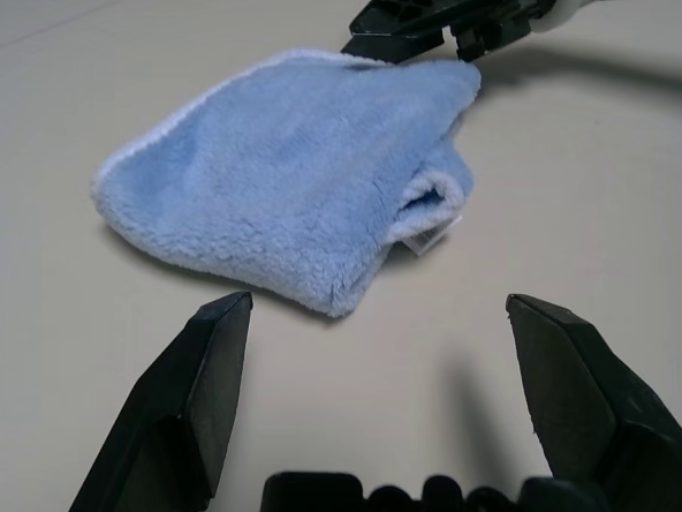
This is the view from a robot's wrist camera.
**At what distance from the camera does point column 82, row 228 appear? (in mm) A rough figure will do. Tell me briefly.**
Relative to the camera, point column 82, row 228 sits at a depth of 220mm.

**At what distance from the camera does point column 334, row 290 appear? (in mm) A rough figure will do. Tell me briefly.**
Relative to the camera, point column 334, row 290 sits at a depth of 163mm.

**At what distance from the camera does point column 379, row 349 appear? (in mm) A rough figure will do. Tell me briefly.**
Relative to the camera, point column 379, row 349 sits at a depth of 171mm.

**At what distance from the camera does point column 47, row 145 appear? (in mm) A rough figure will do. Tell me briefly.**
Relative to the camera, point column 47, row 145 sits at a depth of 275mm.

**At what distance from the camera does point column 180, row 145 appear? (in mm) A rough figure will do. Tell me briefly.**
Relative to the camera, point column 180, row 145 sits at a depth of 209mm.

**At what distance from the camera does point column 267, row 19 appear? (in mm) A rough figure will do. Tell me briefly.**
Relative to the camera, point column 267, row 19 sits at a depth of 431mm.

**Tell me how far into the scene point column 300, row 290 sits, measured from the camera. (in mm) A rough figure will do. Tell me briefly.**
Point column 300, row 290 appears at a camera distance of 166mm.

